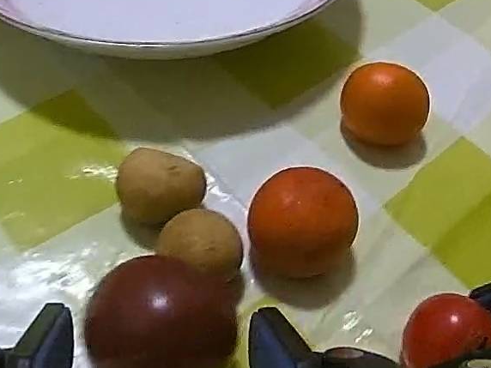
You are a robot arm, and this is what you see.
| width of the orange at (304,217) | 0.03 metres |
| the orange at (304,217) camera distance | 0.18 metres |
